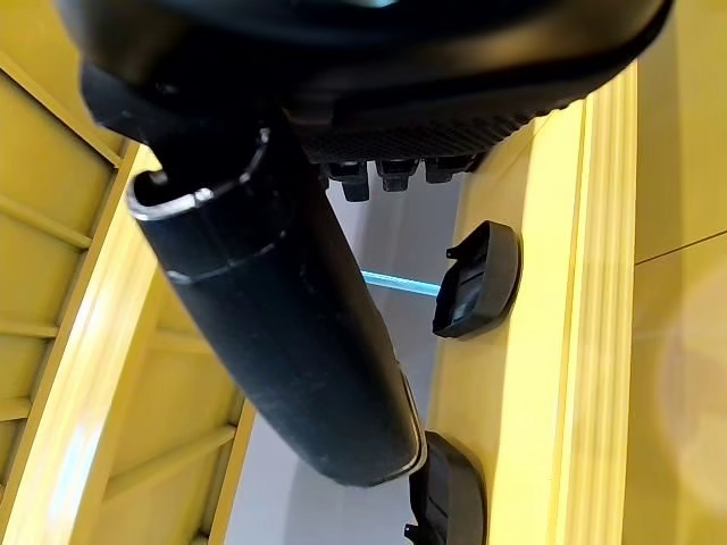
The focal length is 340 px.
the spot at 138,300 distance from lens: 28.4cm
distance from camera to the spot at 82,327: 27.7cm
the spot at 625,383 camera depth: 27.2cm
depth at the spot at 409,154: 7.5cm
the spot at 596,360 z-depth: 27.9cm
the spot at 133,359 depth estimate: 27.6cm
